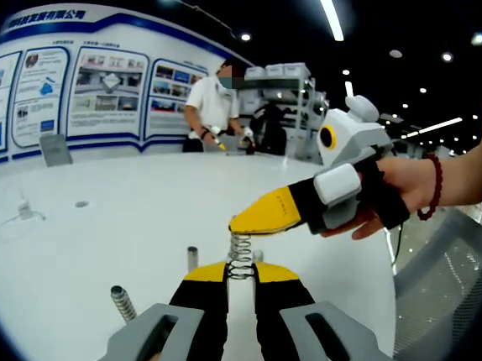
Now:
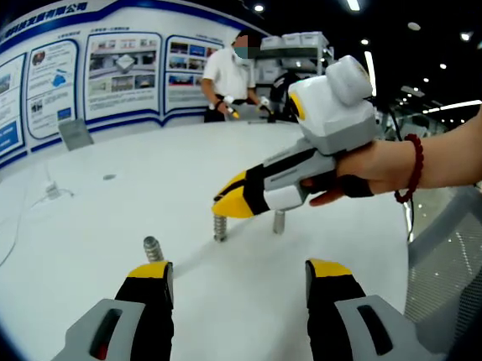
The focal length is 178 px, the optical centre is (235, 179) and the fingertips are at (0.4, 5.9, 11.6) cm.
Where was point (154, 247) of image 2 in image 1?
[122, 297]
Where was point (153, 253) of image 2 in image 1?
[121, 303]
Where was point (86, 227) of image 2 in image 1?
[56, 258]
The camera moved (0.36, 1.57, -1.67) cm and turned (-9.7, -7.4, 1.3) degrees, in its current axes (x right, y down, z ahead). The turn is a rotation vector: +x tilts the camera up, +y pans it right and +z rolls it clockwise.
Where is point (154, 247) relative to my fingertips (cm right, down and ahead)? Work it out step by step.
Match in image 1: (122, 297)
Lens distortion: too large to triangulate
Depth by eye ≈ 13.9 cm
Right of the camera ≈ -7.3 cm
Down from the camera ≈ 6.1 cm
From the fingertips = (right, down, depth) - fingertips = (-7.3, 6.1, 13.9) - (0.4, 5.9, 11.6) = (-7.7, 0.2, 2.3) cm
If I closed now, would that point be between the fingertips? no
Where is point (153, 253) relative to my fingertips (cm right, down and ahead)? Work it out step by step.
Match in image 1: (121, 303)
Lens distortion: too large to triangulate
Depth by eye ≈ 13.9 cm
Right of the camera ≈ -7.5 cm
Down from the camera ≈ 6.7 cm
From the fingertips = (right, down, depth) - fingertips = (-7.5, 6.7, 13.9) - (0.4, 5.9, 11.6) = (-7.9, 0.8, 2.3) cm
If I closed now, would that point be between the fingertips? no
